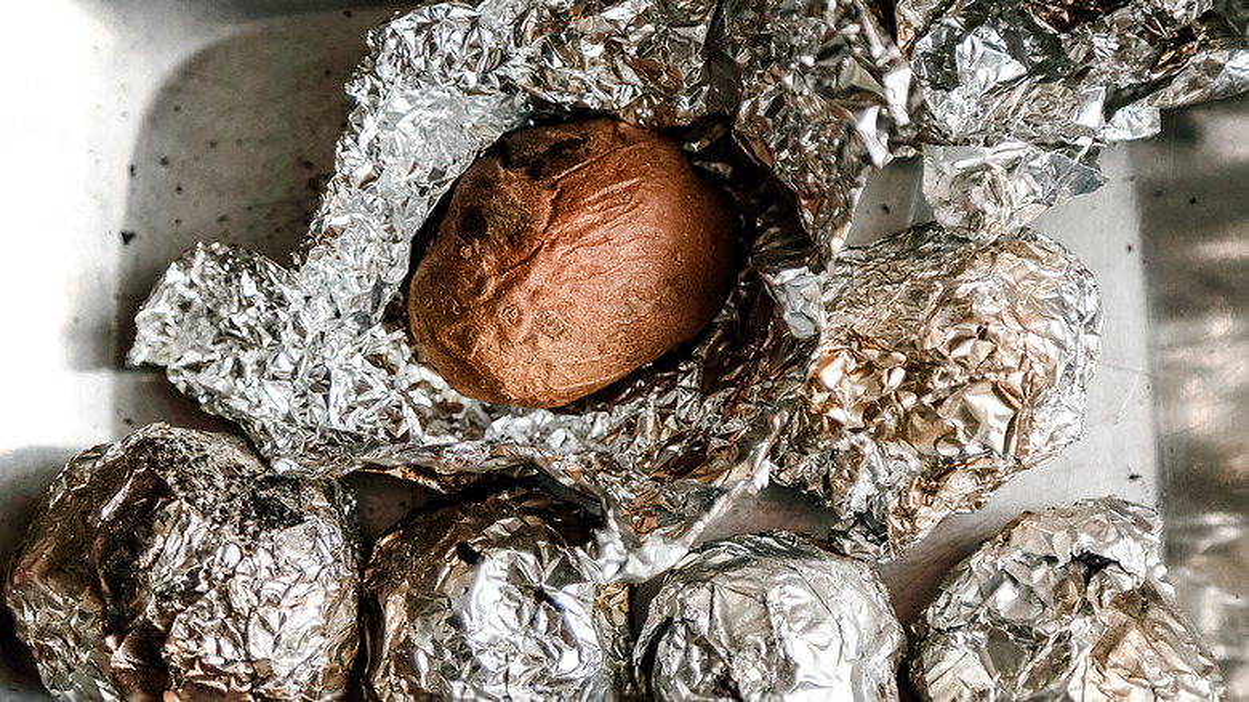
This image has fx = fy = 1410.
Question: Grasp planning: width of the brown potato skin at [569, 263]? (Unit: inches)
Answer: 3 in

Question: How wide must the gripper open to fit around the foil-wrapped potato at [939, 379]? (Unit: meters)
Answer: 0.08 m

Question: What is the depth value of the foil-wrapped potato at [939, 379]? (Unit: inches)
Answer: 15 in

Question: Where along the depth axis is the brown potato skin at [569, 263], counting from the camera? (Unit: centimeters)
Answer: 36 cm

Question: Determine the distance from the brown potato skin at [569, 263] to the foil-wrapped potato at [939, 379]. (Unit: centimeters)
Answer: 11 cm

